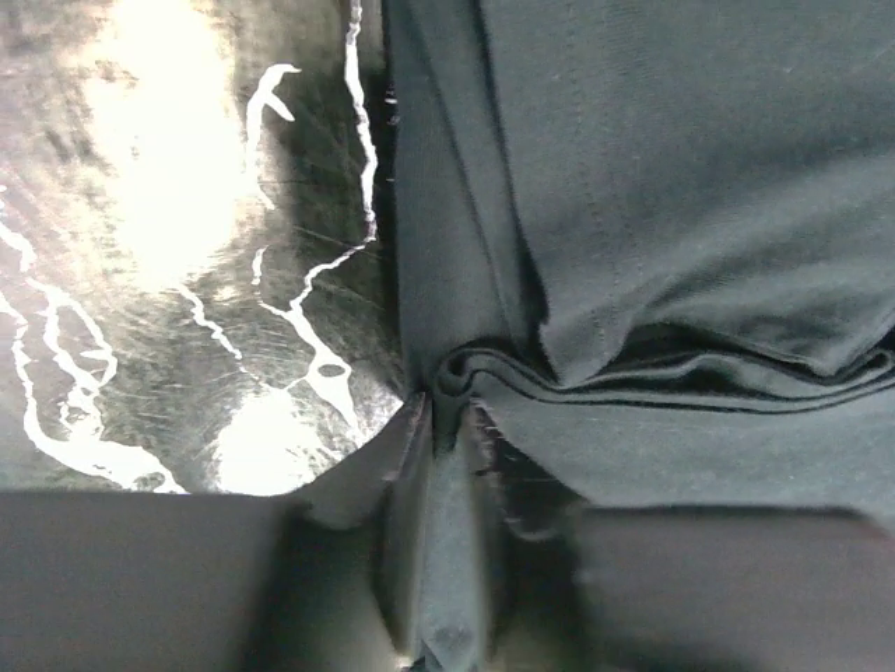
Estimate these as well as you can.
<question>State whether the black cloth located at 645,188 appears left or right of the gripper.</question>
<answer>Right, no doubt.</answer>
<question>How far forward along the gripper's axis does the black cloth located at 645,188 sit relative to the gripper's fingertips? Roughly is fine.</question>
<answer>Around 3 cm forward.</answer>
